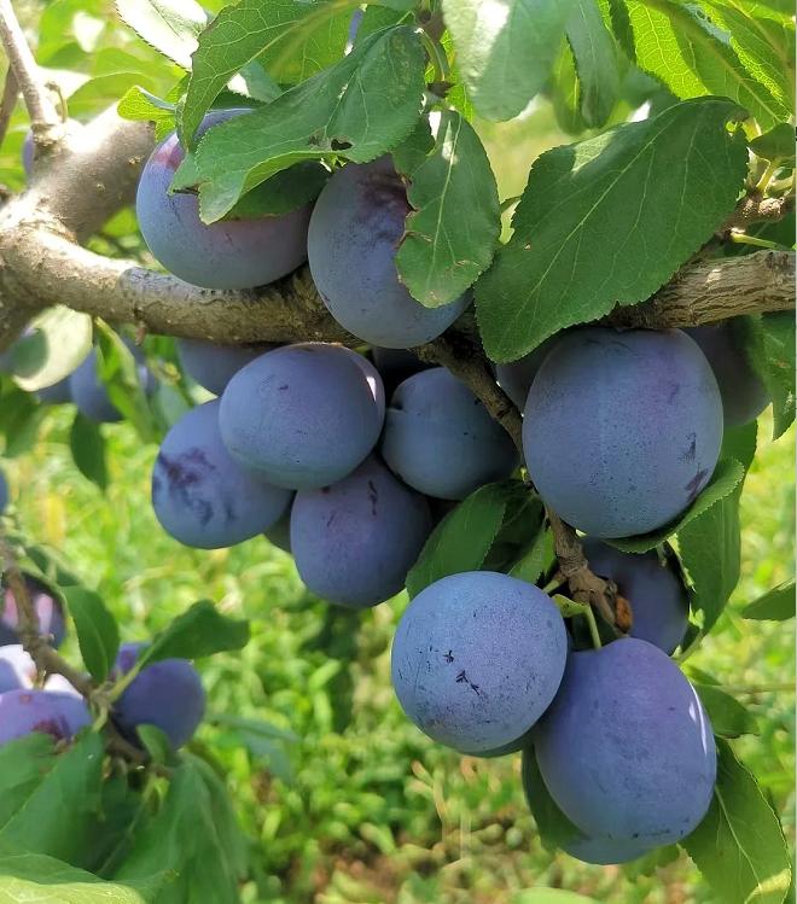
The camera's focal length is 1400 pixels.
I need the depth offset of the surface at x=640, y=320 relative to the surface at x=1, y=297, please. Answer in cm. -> -11.6 cm
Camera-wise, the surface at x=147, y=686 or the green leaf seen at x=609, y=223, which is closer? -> the green leaf seen at x=609, y=223
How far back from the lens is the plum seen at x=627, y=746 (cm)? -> 34.0 cm
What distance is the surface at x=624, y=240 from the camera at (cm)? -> 32.0 cm
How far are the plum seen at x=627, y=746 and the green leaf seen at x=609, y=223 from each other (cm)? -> 12.6 cm
